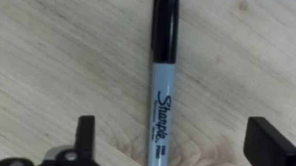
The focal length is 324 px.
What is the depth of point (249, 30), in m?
0.180
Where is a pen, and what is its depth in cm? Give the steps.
Pixel: (162, 114)
Opposite edges: (150, 83), (173, 84)
Size in pixels = √((173 - 150)² + (84 - 83)²) = 23 px
True size ≈ 1.3 cm
Depth = focal length · true size / size in pixels = 324 · 1.3 / 23 = 18.3 cm
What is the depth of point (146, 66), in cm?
18.9
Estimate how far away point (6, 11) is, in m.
0.195
